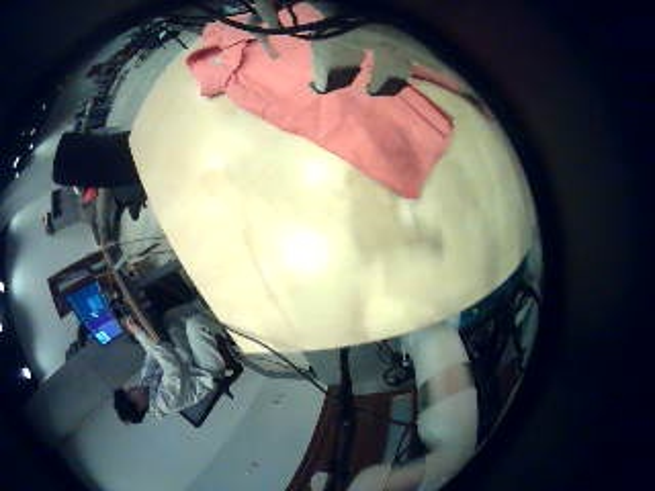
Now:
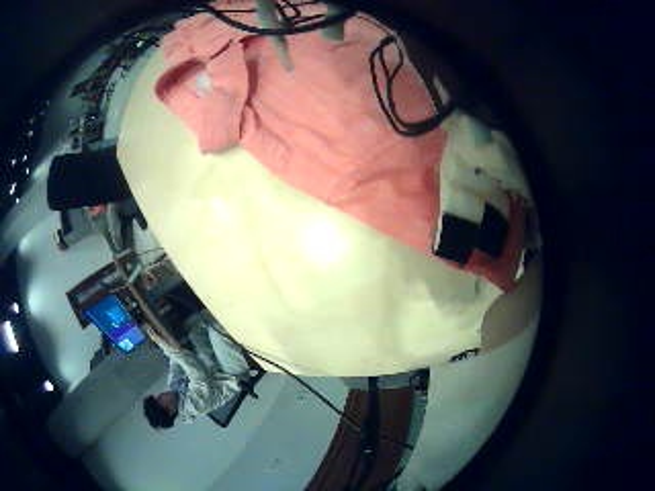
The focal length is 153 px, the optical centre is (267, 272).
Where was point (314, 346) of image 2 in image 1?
[287, 315]
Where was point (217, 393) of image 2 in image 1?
[190, 390]
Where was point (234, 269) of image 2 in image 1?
[226, 243]
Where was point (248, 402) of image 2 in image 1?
[223, 402]
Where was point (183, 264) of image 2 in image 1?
[179, 244]
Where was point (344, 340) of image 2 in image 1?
[313, 306]
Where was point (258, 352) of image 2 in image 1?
[241, 331]
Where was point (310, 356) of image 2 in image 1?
[284, 328]
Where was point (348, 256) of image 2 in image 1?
[312, 229]
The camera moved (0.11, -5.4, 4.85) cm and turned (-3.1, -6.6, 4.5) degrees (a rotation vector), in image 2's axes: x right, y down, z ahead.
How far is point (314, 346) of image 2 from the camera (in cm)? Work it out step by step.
In image 1: (287, 315)
Lens distortion: too large to triangulate
Estimated depth ≈ 21.0 cm
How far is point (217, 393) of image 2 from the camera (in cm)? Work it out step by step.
In image 1: (190, 390)
Lens distortion: too large to triangulate
Estimated depth ≈ 90.2 cm
